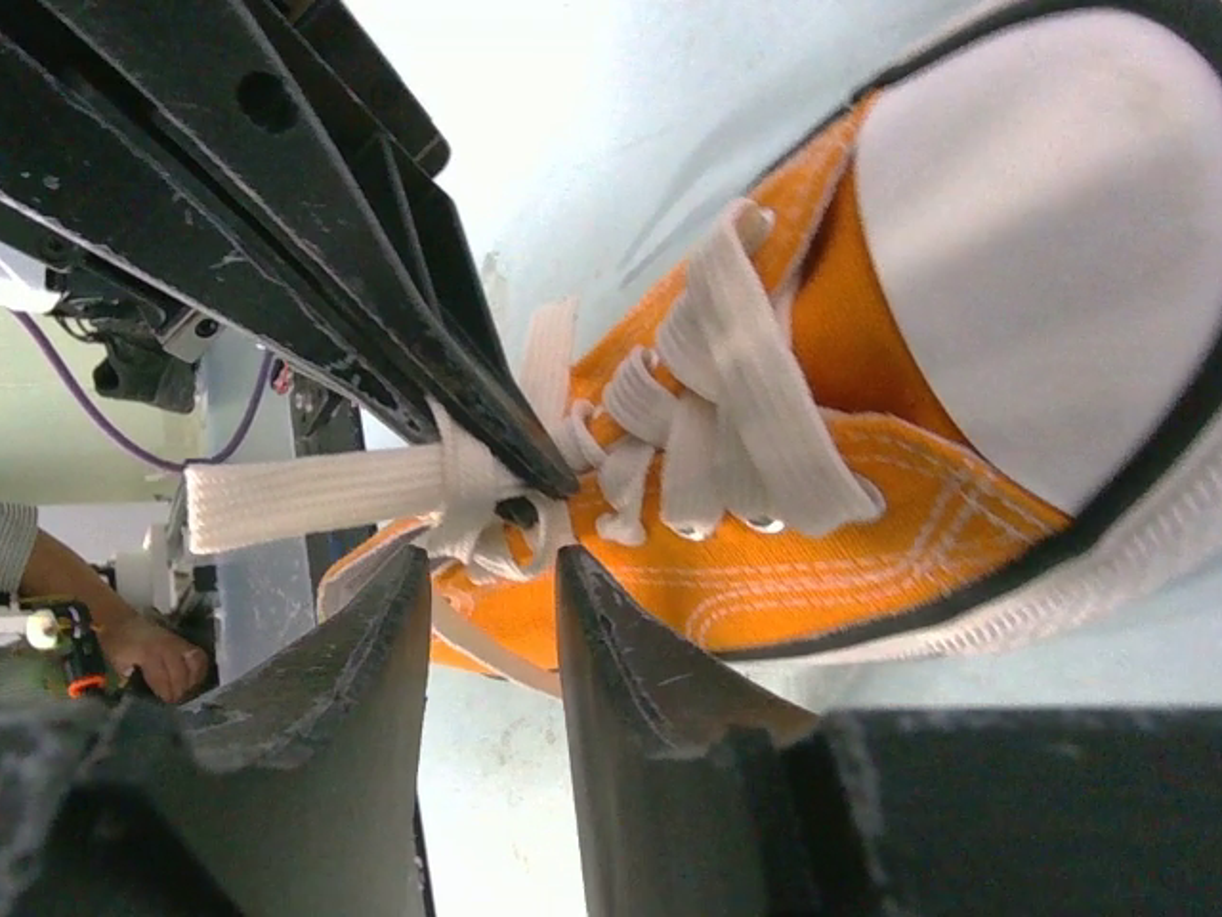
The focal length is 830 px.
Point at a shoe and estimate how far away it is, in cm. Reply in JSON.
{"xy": [928, 421], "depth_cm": 11.1}
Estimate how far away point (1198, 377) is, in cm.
8.8
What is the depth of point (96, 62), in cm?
11.5
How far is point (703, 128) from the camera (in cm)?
20.8
